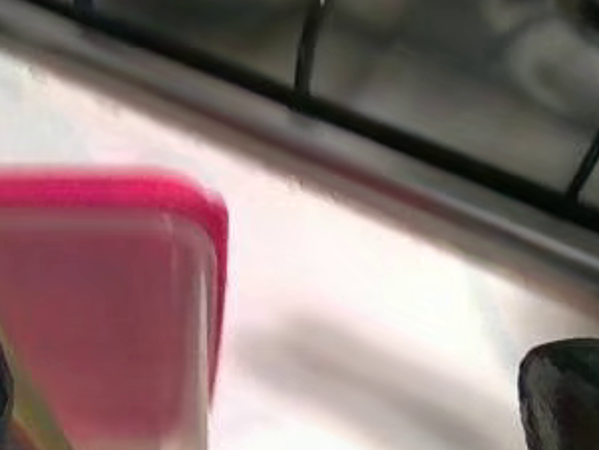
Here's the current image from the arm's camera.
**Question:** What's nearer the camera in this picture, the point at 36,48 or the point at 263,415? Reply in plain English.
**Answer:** Measured from the camera, the closer of the point at 36,48 and the point at 263,415 is the point at 263,415.

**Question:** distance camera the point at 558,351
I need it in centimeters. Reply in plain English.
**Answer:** In this image, the depth of the point at 558,351 is roughly 9.8 centimeters.

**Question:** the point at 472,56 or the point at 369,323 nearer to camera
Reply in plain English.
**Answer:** For the point at 472,56 versus the point at 369,323, closer to the camera is the point at 369,323.

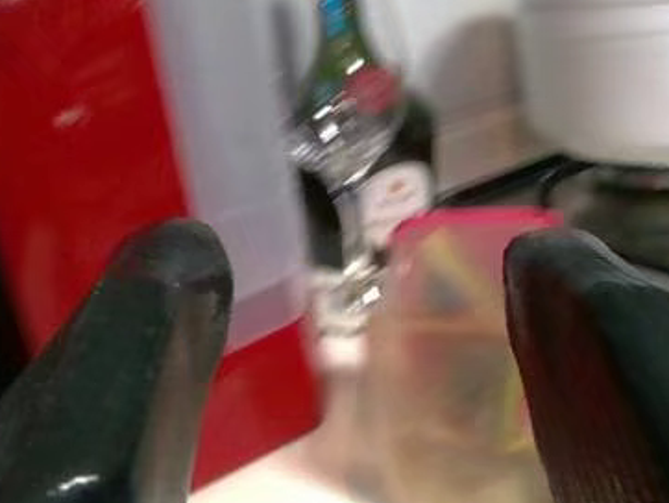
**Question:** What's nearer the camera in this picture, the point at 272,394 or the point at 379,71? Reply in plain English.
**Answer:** Measured from the camera, the closer of the point at 272,394 and the point at 379,71 is the point at 272,394.

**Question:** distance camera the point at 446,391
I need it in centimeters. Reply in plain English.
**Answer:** In this image, the depth of the point at 446,391 is roughly 25.2 centimeters.

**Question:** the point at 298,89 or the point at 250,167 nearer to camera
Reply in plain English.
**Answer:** For the point at 298,89 versus the point at 250,167, closer to the camera is the point at 250,167.

